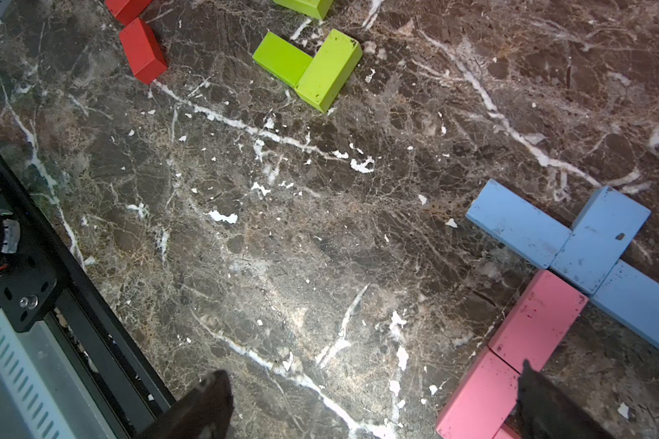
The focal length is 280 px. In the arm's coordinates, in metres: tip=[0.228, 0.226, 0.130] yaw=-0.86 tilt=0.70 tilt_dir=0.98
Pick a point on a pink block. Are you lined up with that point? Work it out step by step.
Pink block: pixel (481, 403)
Spot straight below the gripper: (408, 330)
Offset right in the image ≈ 0.046 m
Offset up in the image ≈ -0.038 m
Image right, in the arm's axes = (cos(yaw), sin(yaw)) = (cos(-0.86), sin(-0.86)) = (0.652, -0.758)
Image up, in the arm's axes = (-sin(yaw), cos(yaw)) = (0.758, 0.652)
Move = offset right · image right + offset up · image up = 0.046 · (0.652, -0.758) + (-0.038) · (0.758, 0.652) = (0.001, -0.060) m
Goal = tip + move = (0.228, 0.226) + (0.001, -0.060) = (0.229, 0.166) m
Distance to move = √(0.001² + (-0.060)²) = 0.060 m
Lined up (within 0.02 m)? 0.060 ≥ 0.02, so no
